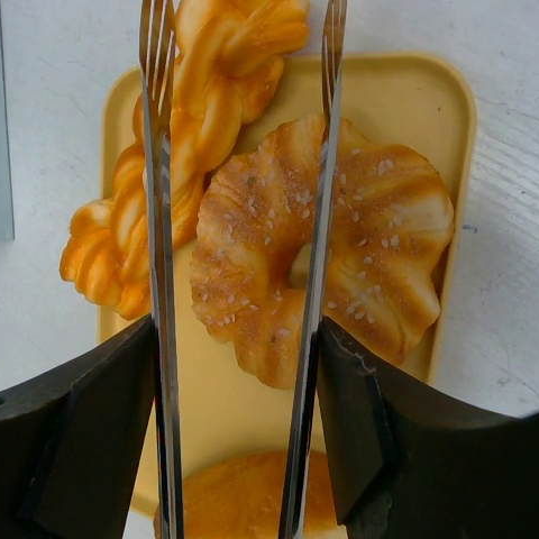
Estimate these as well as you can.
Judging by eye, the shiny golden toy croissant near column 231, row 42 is 0.21 metres from the camera.
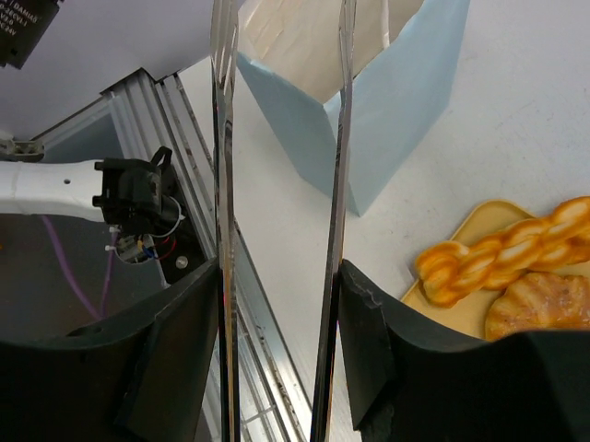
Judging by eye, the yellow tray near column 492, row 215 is 0.45 metres from the camera.
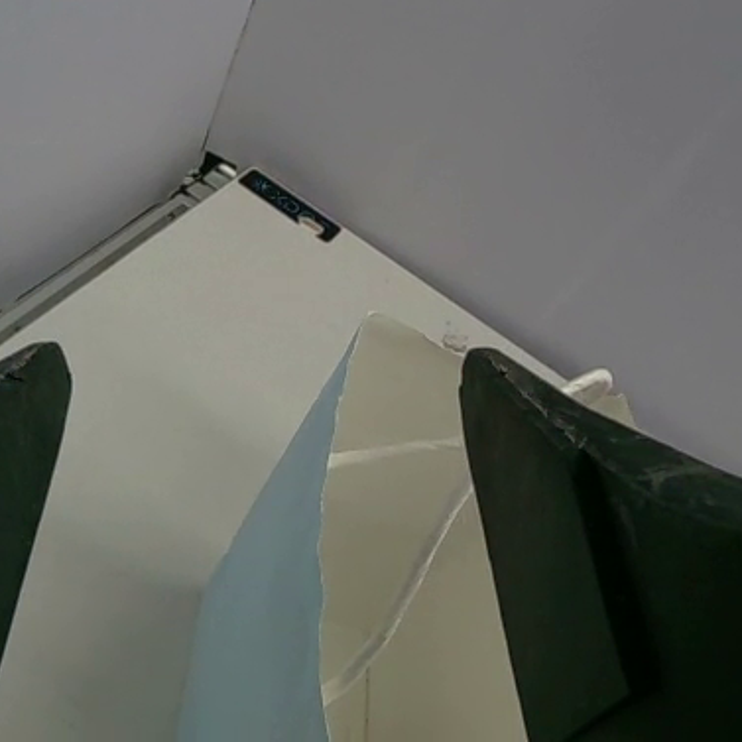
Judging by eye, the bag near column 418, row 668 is 0.48 metres from the camera.
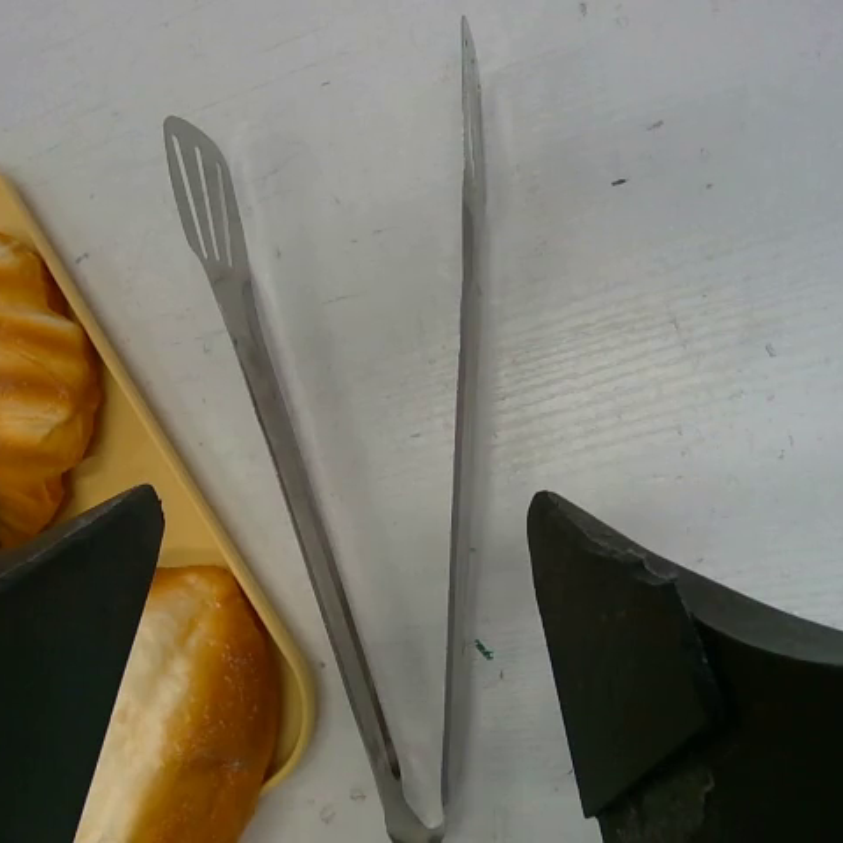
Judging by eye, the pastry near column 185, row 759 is 0.21 metres from the camera.
